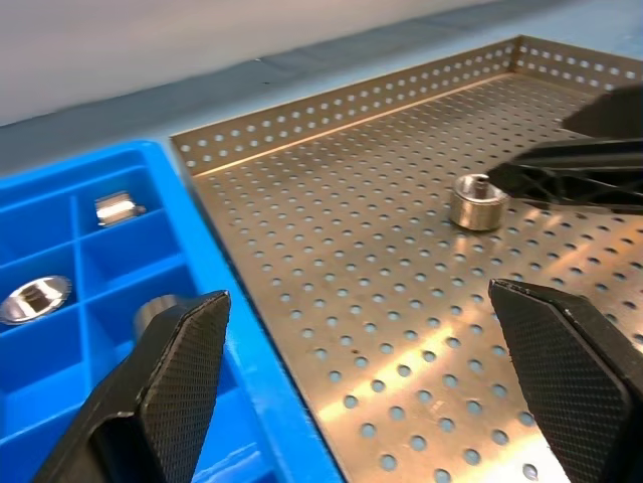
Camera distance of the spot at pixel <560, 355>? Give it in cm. 7.5
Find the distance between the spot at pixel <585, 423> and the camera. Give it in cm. 6.8
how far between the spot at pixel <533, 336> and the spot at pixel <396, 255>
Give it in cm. 17.0
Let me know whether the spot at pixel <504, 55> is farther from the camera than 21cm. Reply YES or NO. YES
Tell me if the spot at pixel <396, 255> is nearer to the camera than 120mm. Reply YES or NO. NO
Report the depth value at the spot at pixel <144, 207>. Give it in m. 0.269
